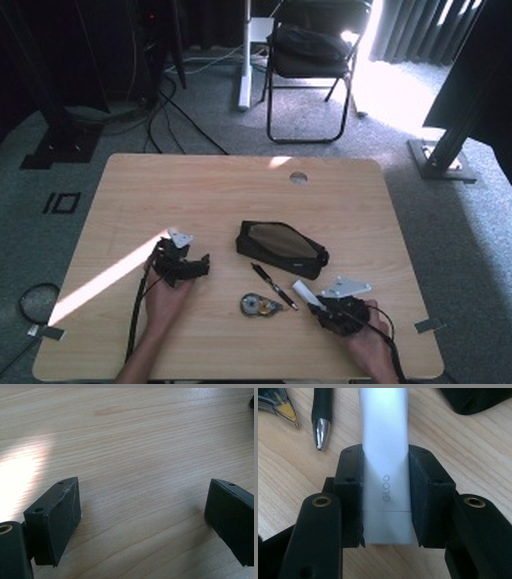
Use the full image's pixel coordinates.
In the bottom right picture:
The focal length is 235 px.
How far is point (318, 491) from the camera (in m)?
0.121
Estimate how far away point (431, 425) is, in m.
0.135
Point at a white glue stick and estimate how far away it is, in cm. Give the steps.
Pixel: (383, 427)
Opposite edges: (362, 445), (407, 444)
Size in the image = sqrt((407 - 362)^2 + (445 - 444)^2) = 45 px
Real size ≈ 1.8 cm
Distance from the camera = focal length * real size / size in the image = 235 * 1.8 / 45 = 9.4 cm
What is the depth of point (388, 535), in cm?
8.8
